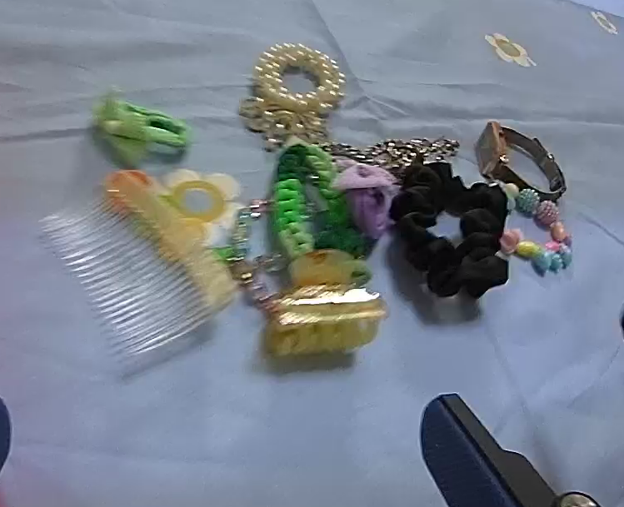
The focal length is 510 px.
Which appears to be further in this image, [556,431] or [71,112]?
[71,112]

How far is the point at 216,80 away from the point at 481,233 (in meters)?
0.170

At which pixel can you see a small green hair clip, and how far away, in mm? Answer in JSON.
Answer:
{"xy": [139, 127], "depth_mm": 224}

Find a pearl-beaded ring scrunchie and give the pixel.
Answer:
[295, 82]

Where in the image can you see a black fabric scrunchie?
(451, 231)

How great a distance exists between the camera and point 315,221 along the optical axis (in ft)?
0.716

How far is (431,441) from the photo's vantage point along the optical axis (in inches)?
4.45

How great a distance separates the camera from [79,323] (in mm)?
175

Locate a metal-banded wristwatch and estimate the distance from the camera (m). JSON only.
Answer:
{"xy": [522, 161], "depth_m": 0.315}

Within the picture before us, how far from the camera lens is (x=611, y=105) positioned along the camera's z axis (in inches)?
16.44

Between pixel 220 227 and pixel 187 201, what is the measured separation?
20 mm

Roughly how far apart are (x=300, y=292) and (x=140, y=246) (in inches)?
2.74

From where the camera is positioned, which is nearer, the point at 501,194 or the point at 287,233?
the point at 287,233

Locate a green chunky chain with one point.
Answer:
(306,206)

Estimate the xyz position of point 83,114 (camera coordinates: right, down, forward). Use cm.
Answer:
(-11.8, -7.4, 24.5)

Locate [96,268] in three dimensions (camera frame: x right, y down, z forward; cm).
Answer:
(-8.5, 0.6, 19.1)

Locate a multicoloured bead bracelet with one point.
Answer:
[543, 240]

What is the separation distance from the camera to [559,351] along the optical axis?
226mm

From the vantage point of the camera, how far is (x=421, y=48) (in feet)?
1.196

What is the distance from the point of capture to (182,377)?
0.573ft

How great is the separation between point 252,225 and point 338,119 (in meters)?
0.098

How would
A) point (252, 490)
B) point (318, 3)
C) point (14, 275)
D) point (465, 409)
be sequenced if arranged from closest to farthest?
1. point (465, 409)
2. point (252, 490)
3. point (14, 275)
4. point (318, 3)

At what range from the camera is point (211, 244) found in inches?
8.31
